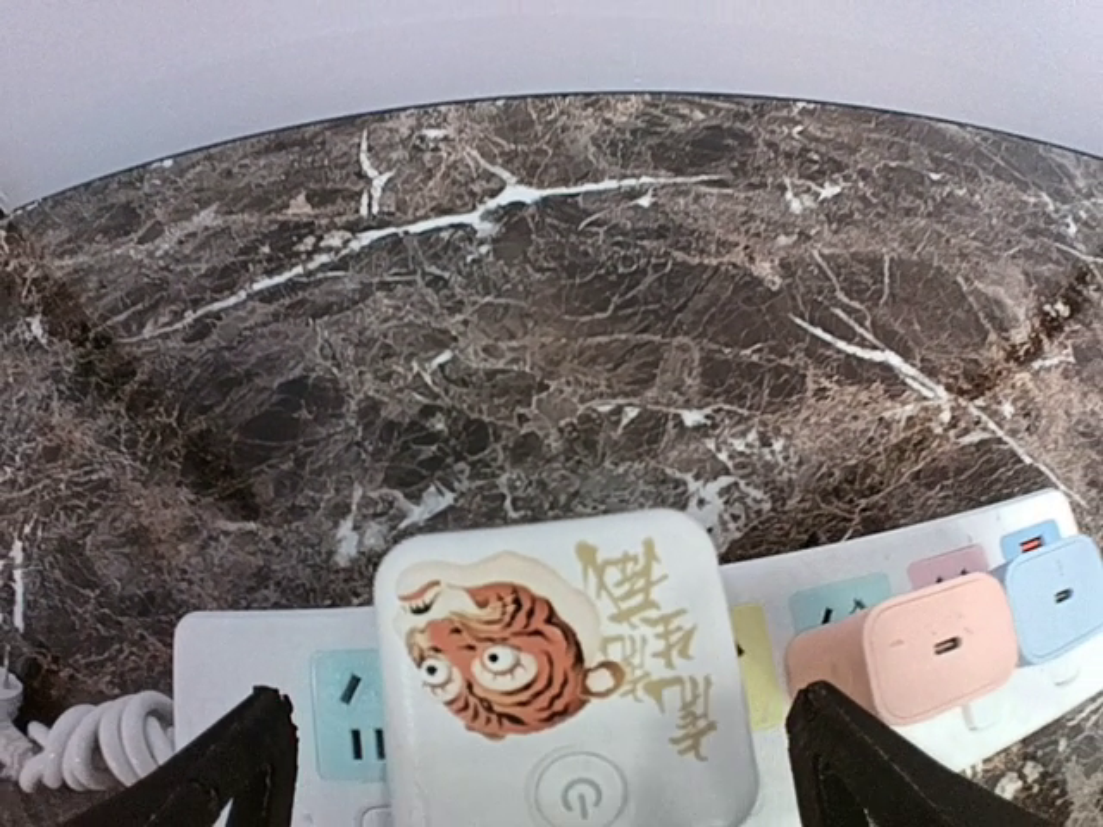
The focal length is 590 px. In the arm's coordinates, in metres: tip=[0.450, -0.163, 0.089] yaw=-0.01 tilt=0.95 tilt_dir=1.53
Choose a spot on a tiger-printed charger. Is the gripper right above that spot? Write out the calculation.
Tiger-printed charger: at (564, 688)
Spot straight below the gripper: (551, 729)
Error right in the picture ≈ 0.001 m
Error up in the picture ≈ 0.006 m
Picture right, in the arm's axes = (cos(yaw), sin(yaw)) = (cos(-0.01), sin(-0.01)) = (1.000, -0.010)
Picture up, in the arm's axes = (-sin(yaw), cos(yaw)) = (0.010, 1.000)
Move = error right · picture right + error up · picture up = 0.001 · (1.000, -0.010) + 0.006 · (0.010, 1.000) = (0.001, 0.006) m
Target = tip + move = (0.450, -0.163) + (0.001, 0.006) = (0.451, -0.157) m
Length of the move = √(0.001² + 0.006²) = 0.006 m
Lined up (within 0.02 m)? 0.006 < 0.02, so yes
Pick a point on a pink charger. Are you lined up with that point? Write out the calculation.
Pink charger: at (917, 655)
Spot straight below the gripper: (551, 729)
Error right in the picture ≈ 0.076 m
Error up in the picture ≈ 0.006 m
Picture right, in the arm's axes = (cos(yaw), sin(yaw)) = (cos(-0.01), sin(-0.01)) = (1.000, -0.010)
Picture up, in the arm's axes = (-sin(yaw), cos(yaw)) = (0.010, 1.000)
Move = error right · picture right + error up · picture up = 0.076 · (1.000, -0.010) + 0.006 · (0.010, 1.000) = (0.076, 0.005) m
Target = tip + move = (0.450, -0.163) + (0.076, 0.005) = (0.526, -0.158) m
Length of the move = √(0.076² + 0.005²) = 0.076 m
Lined up (within 0.02 m)? 0.076 ≥ 0.02, so no
